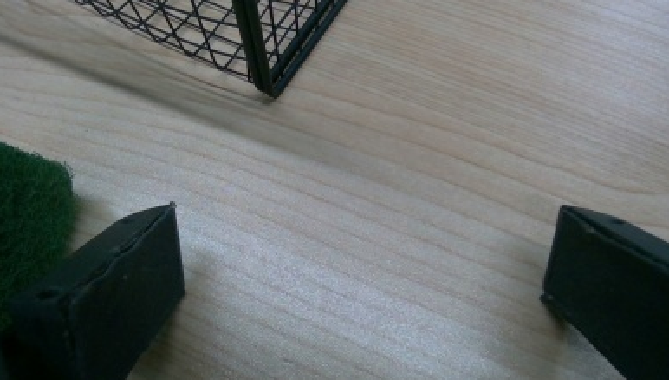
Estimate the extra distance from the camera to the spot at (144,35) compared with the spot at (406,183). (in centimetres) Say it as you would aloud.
three centimetres
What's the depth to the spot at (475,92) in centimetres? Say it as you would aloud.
thirteen centimetres
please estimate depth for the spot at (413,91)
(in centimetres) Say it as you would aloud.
thirteen centimetres
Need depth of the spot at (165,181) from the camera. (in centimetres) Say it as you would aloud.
eleven centimetres
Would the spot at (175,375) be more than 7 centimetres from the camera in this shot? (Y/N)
Y
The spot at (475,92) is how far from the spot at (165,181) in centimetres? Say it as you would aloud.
ten centimetres
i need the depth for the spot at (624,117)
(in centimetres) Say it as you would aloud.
twelve centimetres
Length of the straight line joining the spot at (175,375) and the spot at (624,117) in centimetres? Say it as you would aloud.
fifteen centimetres
